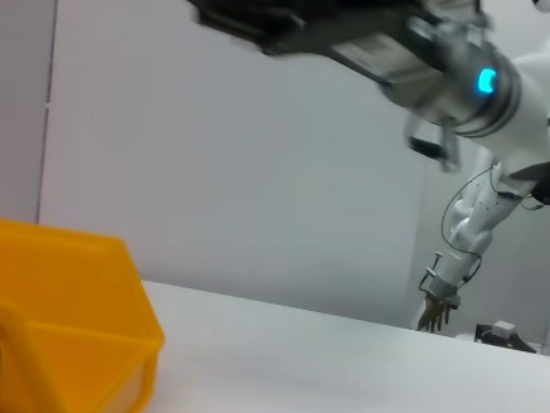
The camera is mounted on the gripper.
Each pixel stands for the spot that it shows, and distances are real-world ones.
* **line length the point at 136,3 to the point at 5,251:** 38.5 cm
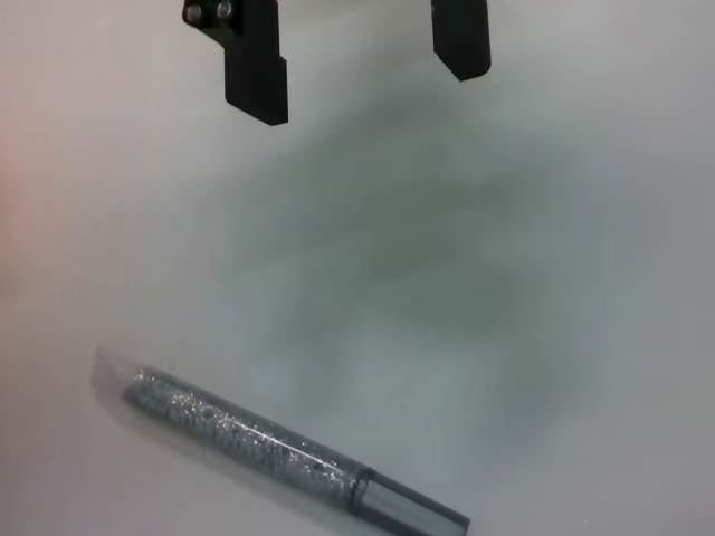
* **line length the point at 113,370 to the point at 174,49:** 14.8 cm
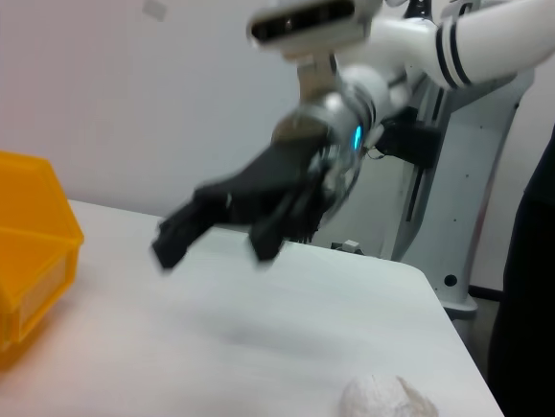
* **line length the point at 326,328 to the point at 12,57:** 54.1 cm
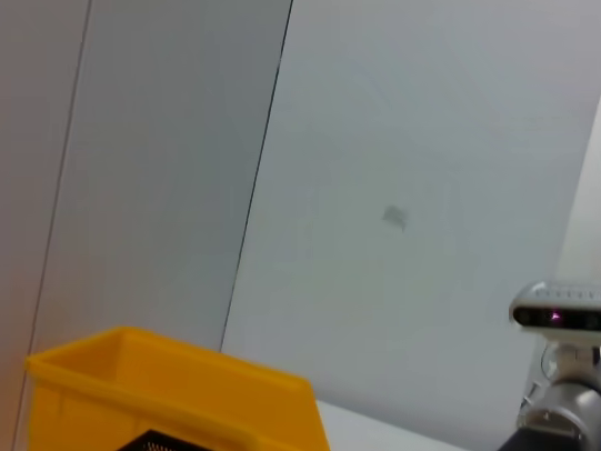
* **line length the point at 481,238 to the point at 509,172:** 8.8 cm
